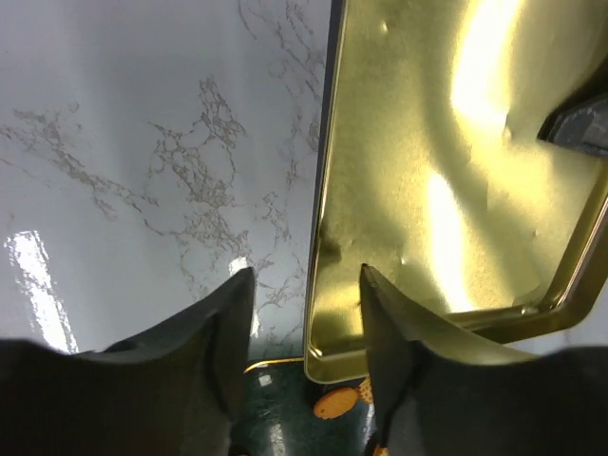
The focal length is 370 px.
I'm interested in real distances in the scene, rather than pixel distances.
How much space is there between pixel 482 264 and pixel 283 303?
0.172m

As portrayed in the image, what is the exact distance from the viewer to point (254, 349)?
30.6cm

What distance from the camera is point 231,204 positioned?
11.11 inches

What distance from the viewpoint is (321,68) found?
0.306m

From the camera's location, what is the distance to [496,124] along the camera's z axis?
15.5 centimetres

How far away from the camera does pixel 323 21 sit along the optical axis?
30.2 centimetres

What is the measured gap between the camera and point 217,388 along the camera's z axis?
0.086 metres

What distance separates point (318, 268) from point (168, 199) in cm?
15.0

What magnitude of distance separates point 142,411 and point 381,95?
11.9cm

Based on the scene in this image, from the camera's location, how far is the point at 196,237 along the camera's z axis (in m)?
0.272

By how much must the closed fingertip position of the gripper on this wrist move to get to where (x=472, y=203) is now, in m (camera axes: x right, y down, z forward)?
(0.077, -0.030, 0.021)

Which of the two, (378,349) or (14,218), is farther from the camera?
(14,218)

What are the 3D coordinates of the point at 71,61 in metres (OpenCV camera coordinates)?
(-0.144, -0.102, 0.223)

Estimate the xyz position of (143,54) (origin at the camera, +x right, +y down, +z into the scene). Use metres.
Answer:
(-0.108, -0.114, 0.241)

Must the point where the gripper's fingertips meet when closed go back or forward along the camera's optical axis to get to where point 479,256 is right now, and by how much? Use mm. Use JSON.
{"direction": "forward", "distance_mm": 37}

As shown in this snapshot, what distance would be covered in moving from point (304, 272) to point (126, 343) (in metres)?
0.247

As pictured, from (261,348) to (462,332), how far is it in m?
0.249

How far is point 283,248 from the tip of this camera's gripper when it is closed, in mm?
160

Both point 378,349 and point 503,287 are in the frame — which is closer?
point 378,349

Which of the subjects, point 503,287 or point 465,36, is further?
point 503,287

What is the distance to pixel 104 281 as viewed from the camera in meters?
0.246

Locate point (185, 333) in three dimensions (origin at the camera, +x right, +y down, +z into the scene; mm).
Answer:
(-27, 23, 81)

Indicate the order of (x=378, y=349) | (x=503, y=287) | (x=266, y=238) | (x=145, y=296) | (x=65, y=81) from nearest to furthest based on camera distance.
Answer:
(x=378, y=349), (x=503, y=287), (x=65, y=81), (x=145, y=296), (x=266, y=238)

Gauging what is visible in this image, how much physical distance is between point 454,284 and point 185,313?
141 mm

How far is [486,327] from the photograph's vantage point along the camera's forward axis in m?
0.206

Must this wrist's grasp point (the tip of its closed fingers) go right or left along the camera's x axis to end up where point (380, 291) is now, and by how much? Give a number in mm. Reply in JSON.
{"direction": "right", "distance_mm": 23}

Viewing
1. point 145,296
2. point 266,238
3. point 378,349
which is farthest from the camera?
point 266,238
